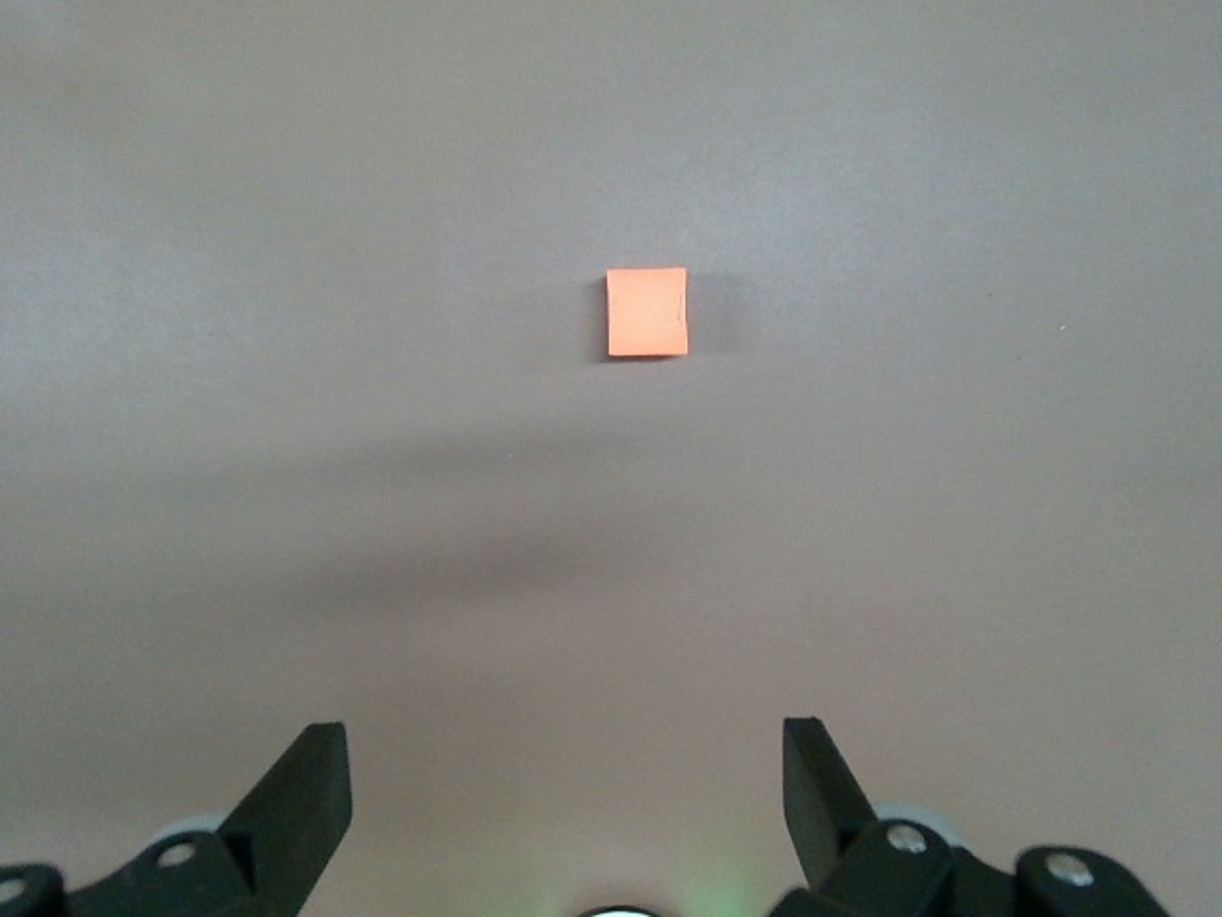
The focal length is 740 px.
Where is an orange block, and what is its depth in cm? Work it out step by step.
Position in the image: (646, 297)
Edge pixels: (646, 270), (648, 354)
Size in pixels = sqrt((648 - 646)^2 + (354 - 270)^2) = 84 px
Real size ≈ 6.3 cm
Depth = focal length * real size / size in pixels = 740 * 6.3 / 84 = 55.5 cm
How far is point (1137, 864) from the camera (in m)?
0.68
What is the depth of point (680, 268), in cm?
59.2
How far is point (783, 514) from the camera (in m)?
0.63
